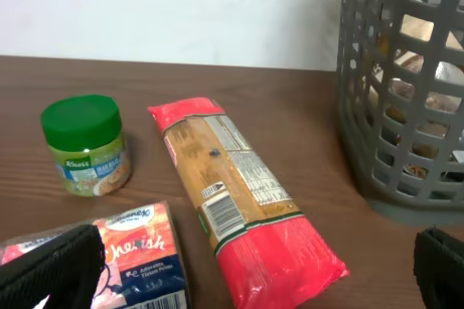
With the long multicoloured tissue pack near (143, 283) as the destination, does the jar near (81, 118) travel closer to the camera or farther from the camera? Closer
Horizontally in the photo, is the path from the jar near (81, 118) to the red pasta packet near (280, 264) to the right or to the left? Right
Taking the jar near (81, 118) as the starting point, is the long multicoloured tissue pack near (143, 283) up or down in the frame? Down
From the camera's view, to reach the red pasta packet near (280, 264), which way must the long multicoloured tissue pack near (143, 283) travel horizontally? Right
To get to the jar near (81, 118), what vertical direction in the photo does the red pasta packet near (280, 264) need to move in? Up
